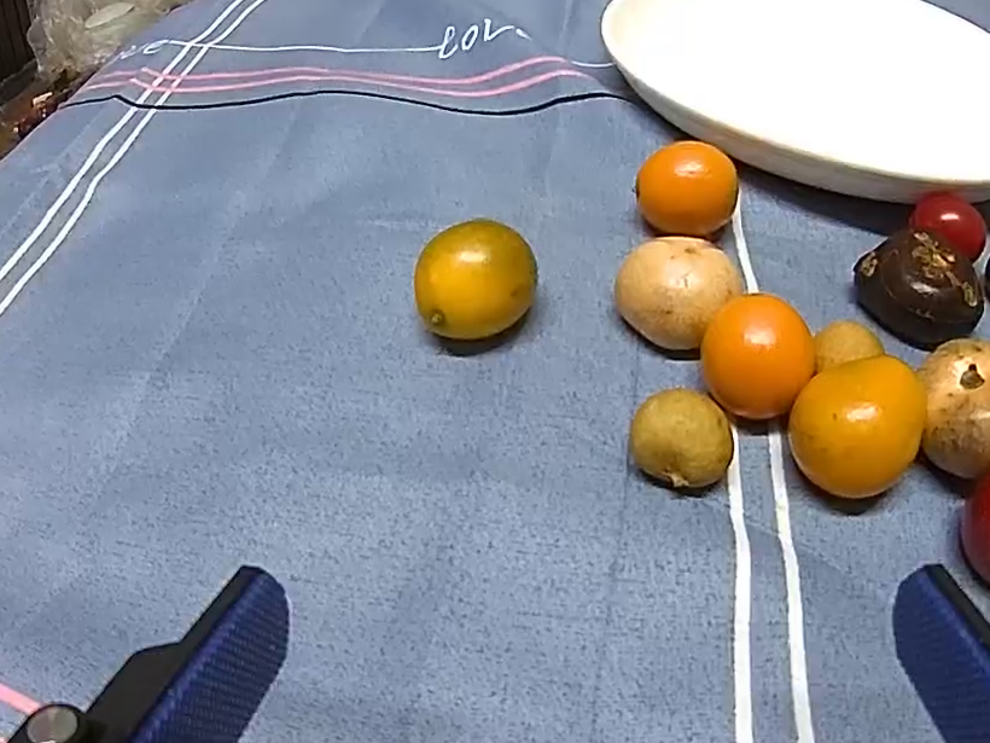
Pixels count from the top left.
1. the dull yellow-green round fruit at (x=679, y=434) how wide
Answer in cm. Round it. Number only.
3
